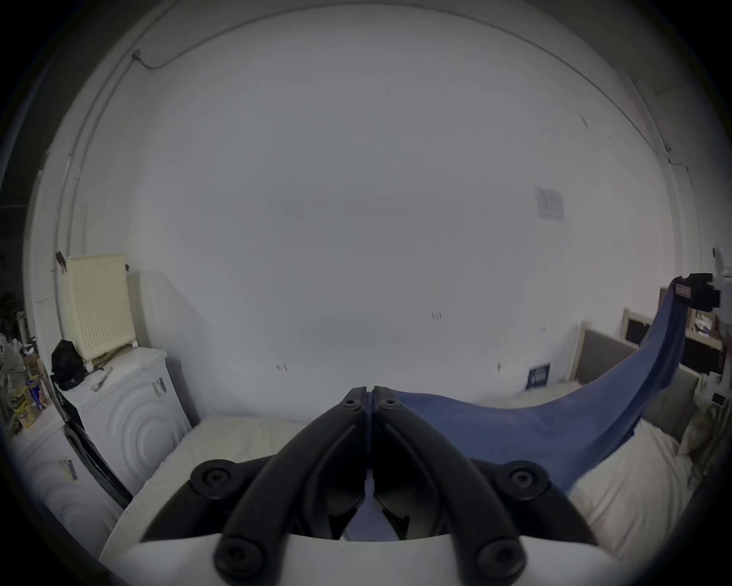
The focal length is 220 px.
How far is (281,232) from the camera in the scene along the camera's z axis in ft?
2.488

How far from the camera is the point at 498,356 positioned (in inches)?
33.64

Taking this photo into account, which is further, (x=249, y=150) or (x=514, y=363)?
(x=514, y=363)

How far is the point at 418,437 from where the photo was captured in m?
0.065

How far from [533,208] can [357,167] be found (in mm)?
820

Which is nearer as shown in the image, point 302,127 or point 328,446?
point 328,446

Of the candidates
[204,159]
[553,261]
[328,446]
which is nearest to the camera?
[328,446]

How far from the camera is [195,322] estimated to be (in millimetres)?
791

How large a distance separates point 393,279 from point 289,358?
1.691 ft

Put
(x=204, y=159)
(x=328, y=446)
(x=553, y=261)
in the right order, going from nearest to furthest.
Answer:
(x=328, y=446), (x=204, y=159), (x=553, y=261)

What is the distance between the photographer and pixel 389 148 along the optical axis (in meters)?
0.728

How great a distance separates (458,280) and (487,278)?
5.43 inches

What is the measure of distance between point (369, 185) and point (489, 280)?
610mm

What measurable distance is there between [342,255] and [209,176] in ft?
2.381

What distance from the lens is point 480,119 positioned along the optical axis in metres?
0.710

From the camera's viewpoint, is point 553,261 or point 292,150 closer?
point 292,150

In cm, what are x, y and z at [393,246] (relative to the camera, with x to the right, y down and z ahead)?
(9.8, -17.1, 77.9)

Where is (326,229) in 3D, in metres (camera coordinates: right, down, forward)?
(-0.146, -0.232, 0.763)

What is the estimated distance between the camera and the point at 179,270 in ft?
2.483

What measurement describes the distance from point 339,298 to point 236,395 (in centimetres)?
69.6

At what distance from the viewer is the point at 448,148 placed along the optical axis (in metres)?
0.732

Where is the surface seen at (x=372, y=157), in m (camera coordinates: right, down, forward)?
(0.022, -0.521, 0.732)

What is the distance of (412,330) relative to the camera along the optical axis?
82.1 centimetres
